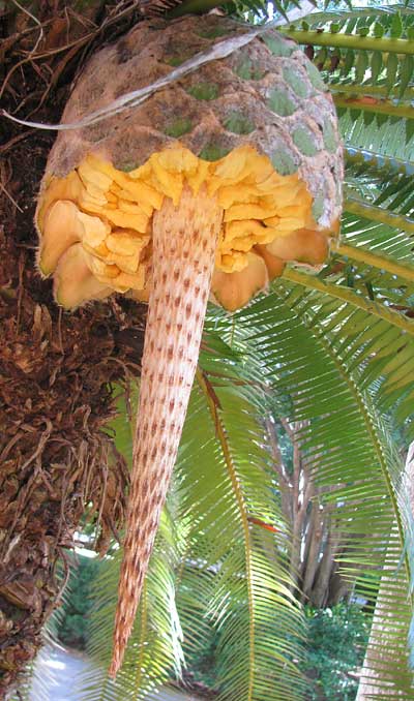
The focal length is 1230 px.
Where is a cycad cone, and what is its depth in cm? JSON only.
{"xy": [186, 217], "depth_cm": 88.5}
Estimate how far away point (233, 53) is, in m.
0.895
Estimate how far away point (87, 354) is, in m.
1.131
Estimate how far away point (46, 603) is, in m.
1.137
